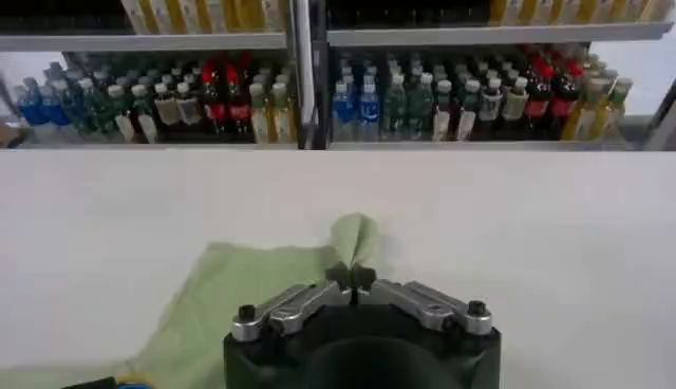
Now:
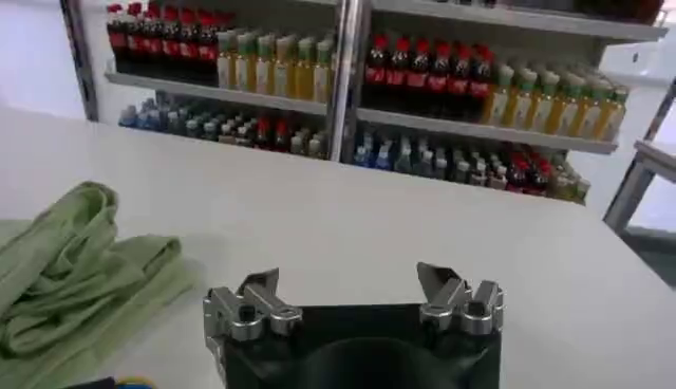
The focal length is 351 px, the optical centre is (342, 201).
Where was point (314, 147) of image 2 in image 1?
[280, 94]
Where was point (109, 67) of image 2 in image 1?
out of view
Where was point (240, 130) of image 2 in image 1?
[180, 88]
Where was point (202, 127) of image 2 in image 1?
[130, 92]
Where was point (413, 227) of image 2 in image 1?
[507, 296]
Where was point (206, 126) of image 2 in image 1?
[135, 90]
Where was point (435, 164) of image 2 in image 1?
[437, 89]
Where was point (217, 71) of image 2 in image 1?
[125, 11]
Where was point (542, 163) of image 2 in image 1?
[569, 64]
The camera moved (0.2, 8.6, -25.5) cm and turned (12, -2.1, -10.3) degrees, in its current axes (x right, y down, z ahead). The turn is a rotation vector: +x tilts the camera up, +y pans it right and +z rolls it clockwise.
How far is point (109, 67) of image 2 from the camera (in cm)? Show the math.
Match in image 1: out of view, so can't triangulate
Depth ≈ 135.5 cm
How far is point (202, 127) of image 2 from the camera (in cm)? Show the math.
Match in image 1: (130, 92)
Lens distortion: small
With the camera's turn undone = (130, 92) rotated by (-12, 2.1, 10.3) degrees = (172, 138)
Shift in x = 172 - 202 = -30 px
Pixels from centre = 172 - 342 = -170 px
Depth = (focal length · move right - pixels from centre · move ahead) / shift = (351 · 0.2 - (-170) · (-25.5)) / (-30) = (70.2 - 4335) / (-30) = -4264.8 / (-30) = 142.2 cm
